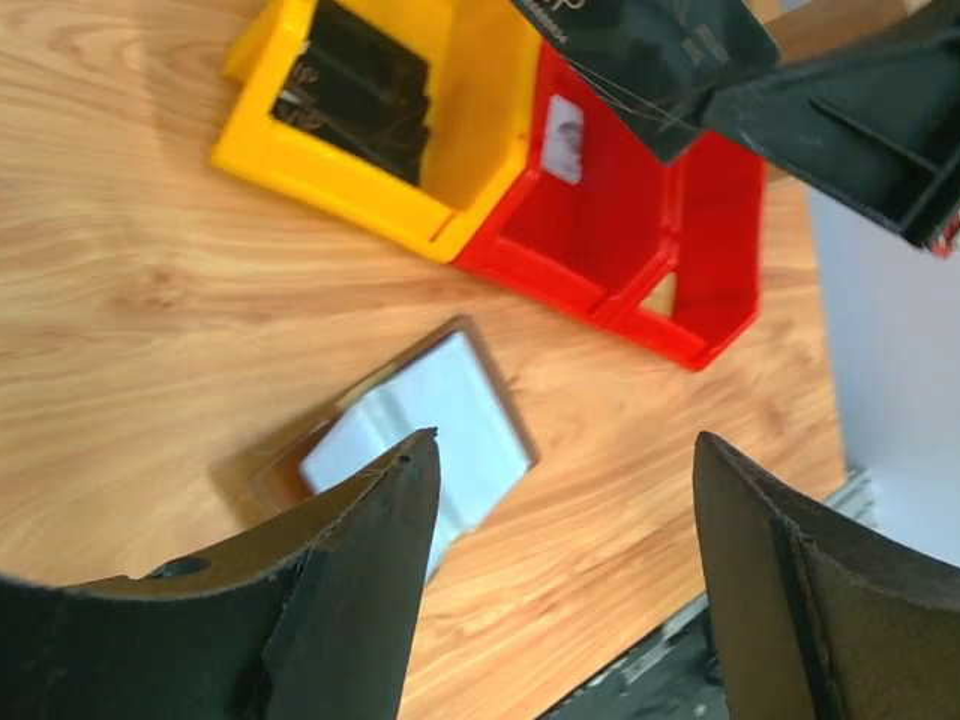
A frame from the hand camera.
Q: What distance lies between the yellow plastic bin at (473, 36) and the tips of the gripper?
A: 0.306 meters.
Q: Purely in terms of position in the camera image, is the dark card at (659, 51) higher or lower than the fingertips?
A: Higher.
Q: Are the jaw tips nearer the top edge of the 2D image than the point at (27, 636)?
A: Yes.
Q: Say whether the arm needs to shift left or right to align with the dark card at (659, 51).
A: Right.
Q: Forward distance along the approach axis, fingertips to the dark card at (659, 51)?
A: 0.138 meters.
